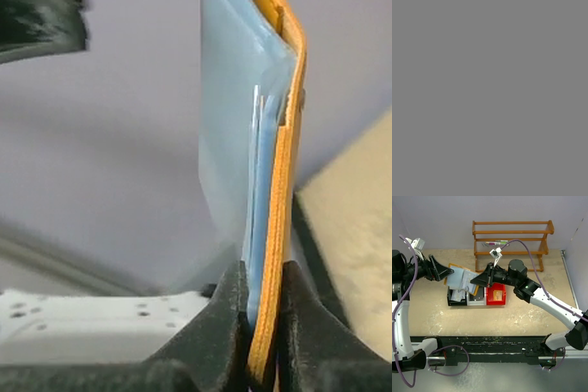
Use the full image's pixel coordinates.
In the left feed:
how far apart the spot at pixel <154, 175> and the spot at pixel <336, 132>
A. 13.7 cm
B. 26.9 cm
B
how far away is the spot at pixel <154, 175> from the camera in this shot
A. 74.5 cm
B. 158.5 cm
A
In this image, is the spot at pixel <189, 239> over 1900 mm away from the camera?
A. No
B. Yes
A
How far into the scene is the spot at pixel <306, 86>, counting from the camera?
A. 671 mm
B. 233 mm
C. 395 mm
A
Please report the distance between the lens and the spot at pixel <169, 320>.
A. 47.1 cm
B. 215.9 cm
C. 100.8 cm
A
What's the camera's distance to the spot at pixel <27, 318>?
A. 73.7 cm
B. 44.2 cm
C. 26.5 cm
B
